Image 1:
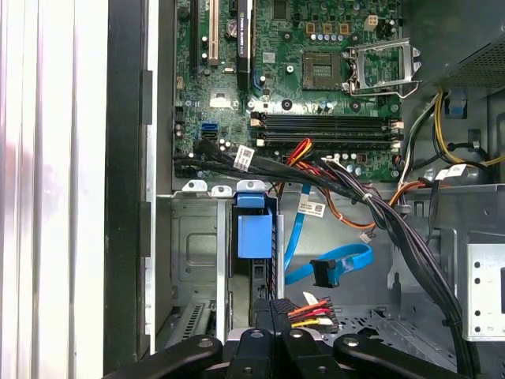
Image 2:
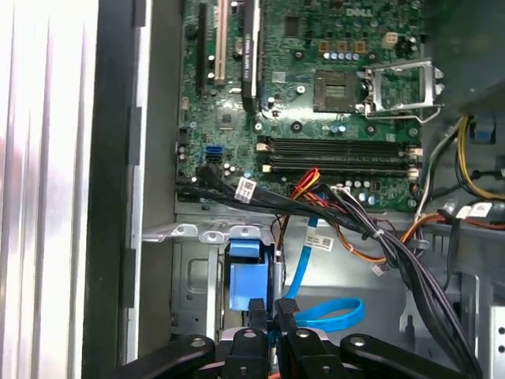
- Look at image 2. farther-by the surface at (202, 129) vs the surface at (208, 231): 6 inches
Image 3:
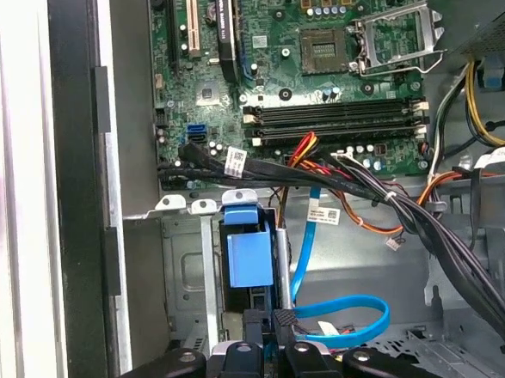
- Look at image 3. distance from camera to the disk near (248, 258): 7 inches
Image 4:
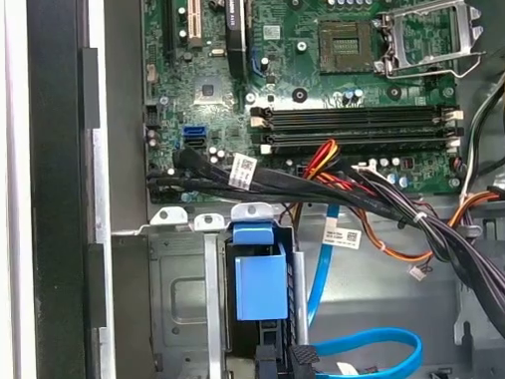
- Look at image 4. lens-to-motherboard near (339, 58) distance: 12 inches
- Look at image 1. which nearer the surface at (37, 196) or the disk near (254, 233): the disk near (254, 233)
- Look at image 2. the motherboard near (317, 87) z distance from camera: 13 inches
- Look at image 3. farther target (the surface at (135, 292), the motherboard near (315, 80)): the motherboard near (315, 80)
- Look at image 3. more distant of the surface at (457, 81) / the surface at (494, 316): the surface at (457, 81)
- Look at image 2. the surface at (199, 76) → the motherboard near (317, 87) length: 5 inches
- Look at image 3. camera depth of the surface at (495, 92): 13 inches
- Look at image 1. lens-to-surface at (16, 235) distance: 14 inches
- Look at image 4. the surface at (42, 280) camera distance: 6 inches
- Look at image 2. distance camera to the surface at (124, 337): 6 inches
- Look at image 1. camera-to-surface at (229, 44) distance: 13 inches
